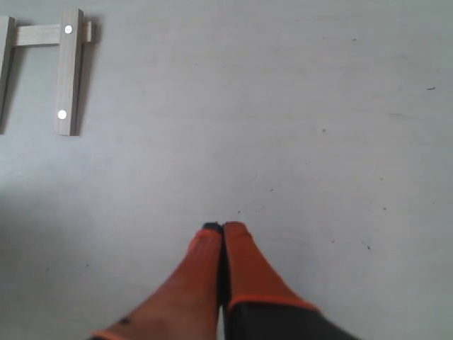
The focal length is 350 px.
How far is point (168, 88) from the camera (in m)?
0.298
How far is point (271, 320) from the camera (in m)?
0.065
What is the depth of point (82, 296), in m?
0.299
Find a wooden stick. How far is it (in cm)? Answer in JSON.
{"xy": [71, 20], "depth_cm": 31.1}
